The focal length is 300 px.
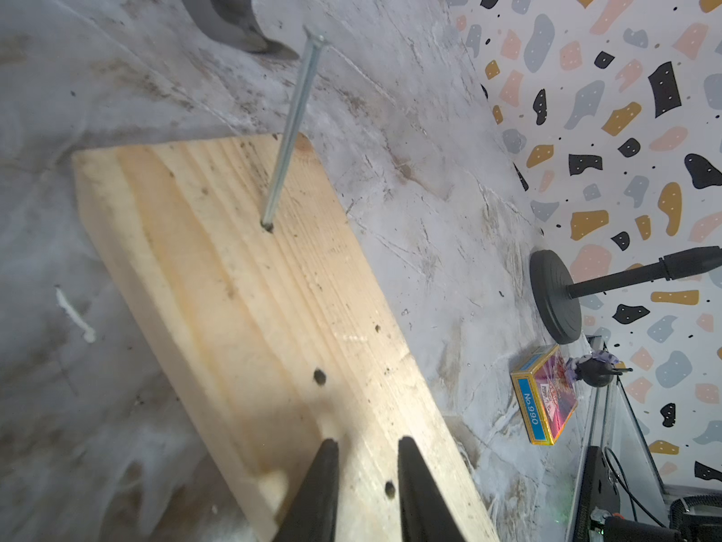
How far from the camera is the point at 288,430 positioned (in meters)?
0.09

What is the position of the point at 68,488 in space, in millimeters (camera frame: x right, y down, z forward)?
(-84, 58, 87)

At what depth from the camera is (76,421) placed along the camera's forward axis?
0.09 metres

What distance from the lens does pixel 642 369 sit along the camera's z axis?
482 millimetres

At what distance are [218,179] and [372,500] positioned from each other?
0.11 metres

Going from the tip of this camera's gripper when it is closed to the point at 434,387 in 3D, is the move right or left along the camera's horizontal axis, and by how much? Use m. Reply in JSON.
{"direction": "right", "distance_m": 0.047}

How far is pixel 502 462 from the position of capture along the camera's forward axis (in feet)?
0.74

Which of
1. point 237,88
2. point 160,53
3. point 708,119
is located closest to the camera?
point 160,53

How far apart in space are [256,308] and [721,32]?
0.57m

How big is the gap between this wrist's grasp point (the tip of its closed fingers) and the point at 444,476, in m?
0.06

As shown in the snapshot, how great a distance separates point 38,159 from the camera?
0.10m

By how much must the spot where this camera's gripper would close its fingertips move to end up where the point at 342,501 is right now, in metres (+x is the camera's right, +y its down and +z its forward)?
(-0.008, 0.015, 0.001)

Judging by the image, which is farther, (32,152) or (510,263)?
(510,263)

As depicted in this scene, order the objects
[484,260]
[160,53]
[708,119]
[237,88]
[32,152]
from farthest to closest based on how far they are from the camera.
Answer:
[708,119], [484,260], [237,88], [160,53], [32,152]

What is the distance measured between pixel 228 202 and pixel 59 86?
7.7 centimetres

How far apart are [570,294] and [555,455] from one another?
0.18m

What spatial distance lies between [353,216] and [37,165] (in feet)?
0.45

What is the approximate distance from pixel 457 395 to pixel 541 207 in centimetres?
40.9

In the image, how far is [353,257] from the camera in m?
0.13

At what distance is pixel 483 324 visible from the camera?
0.26m

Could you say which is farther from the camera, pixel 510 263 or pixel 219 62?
pixel 510 263

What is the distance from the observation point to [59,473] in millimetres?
87

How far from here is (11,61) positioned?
10.8 centimetres

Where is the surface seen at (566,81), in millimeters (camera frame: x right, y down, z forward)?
(293, -253, 436)

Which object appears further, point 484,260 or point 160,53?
point 484,260

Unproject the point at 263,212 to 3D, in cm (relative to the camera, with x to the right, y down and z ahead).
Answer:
(-3.5, -1.9, 11.0)

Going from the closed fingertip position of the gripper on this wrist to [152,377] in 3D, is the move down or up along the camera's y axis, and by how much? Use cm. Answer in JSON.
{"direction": "up", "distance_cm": 1.9}
